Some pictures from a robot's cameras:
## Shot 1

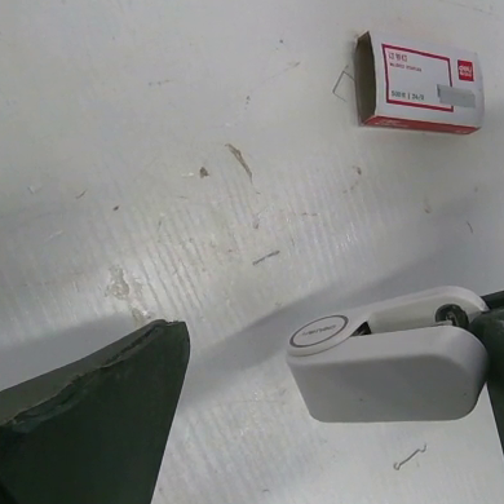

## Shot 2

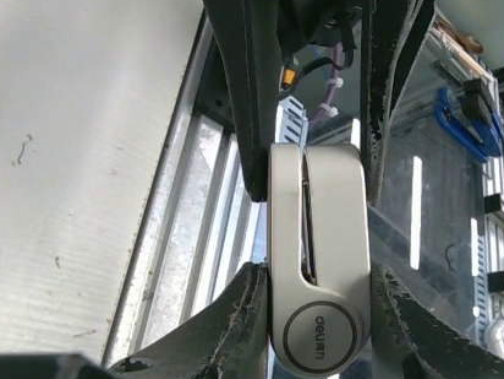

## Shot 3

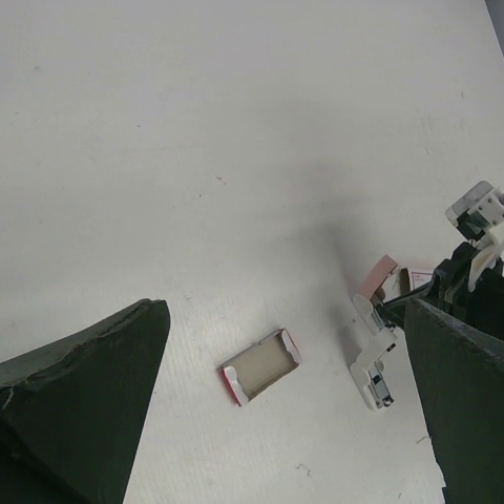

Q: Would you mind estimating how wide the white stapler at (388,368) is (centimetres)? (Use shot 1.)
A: 3.9
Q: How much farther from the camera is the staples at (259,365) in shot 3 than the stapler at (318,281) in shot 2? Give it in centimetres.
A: 25.2
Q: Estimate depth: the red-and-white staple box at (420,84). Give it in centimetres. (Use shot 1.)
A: 23.5
